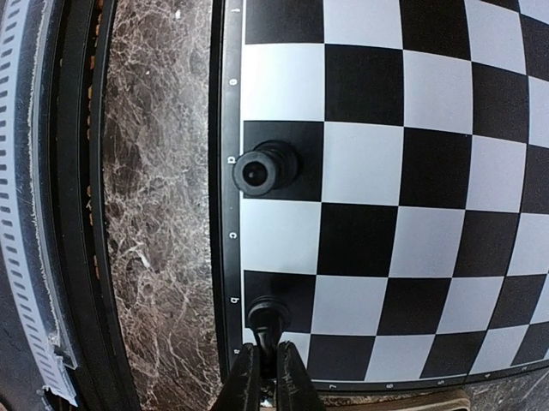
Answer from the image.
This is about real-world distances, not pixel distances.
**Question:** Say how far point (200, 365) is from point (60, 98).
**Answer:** 7.4 inches

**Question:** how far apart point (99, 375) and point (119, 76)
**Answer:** 8.8 inches

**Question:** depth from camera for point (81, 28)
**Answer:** 5.1 inches

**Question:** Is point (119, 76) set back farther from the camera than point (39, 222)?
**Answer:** no

